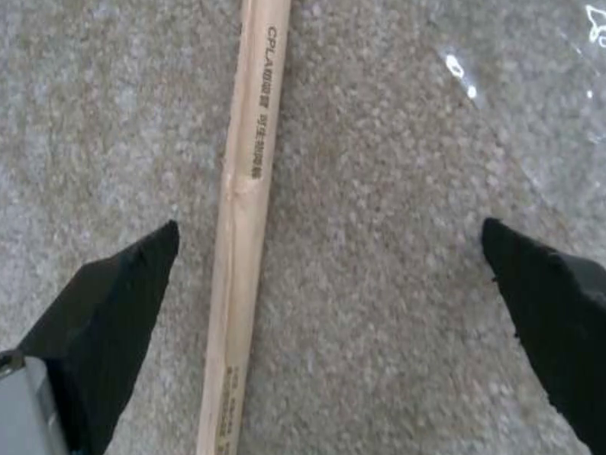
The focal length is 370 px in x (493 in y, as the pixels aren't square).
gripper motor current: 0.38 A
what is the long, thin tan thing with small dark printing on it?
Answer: it looks like a drinking straw in a wrapper.
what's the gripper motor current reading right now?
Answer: the gripper motor current is 0.38 A.
distance from the stick at column 247, row 191 to the spot at pixel column 131, row 137 in inches?
Answer: 2.1
Does the stick at column 247, row 191 lie farther from the camera than the spot at pixel column 43, row 133?
Answer: No.
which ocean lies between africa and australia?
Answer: the indian ocean lies between africa and australia.
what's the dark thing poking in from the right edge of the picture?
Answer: it's one of the gripper's black fingers.
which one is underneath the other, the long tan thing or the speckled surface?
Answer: surface
